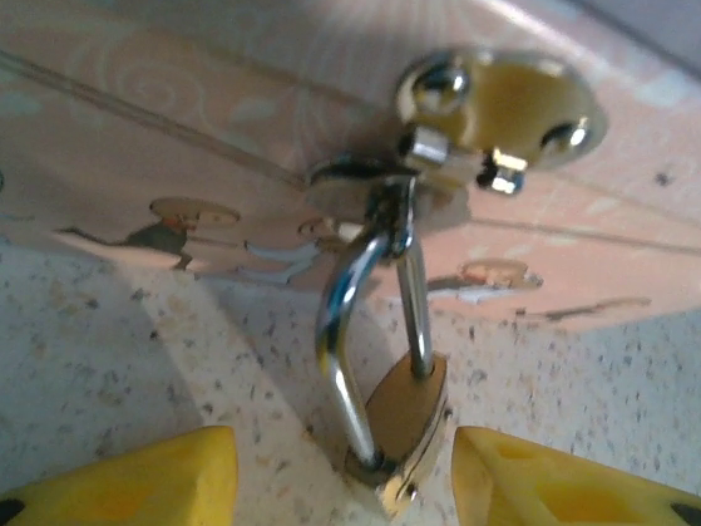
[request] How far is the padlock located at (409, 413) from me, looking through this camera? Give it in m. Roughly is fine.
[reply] 0.09 meters from the camera.
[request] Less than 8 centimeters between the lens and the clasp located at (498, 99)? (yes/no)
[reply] yes
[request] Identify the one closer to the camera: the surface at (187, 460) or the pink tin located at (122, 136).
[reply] The pink tin located at (122, 136) is closer to the camera.
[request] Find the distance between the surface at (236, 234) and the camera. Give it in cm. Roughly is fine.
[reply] I'd estimate 8 centimeters.
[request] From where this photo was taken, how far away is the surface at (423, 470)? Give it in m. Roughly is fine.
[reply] Its depth is about 0.10 meters.
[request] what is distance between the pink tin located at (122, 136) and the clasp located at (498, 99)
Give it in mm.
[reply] Just about 39 millimeters.
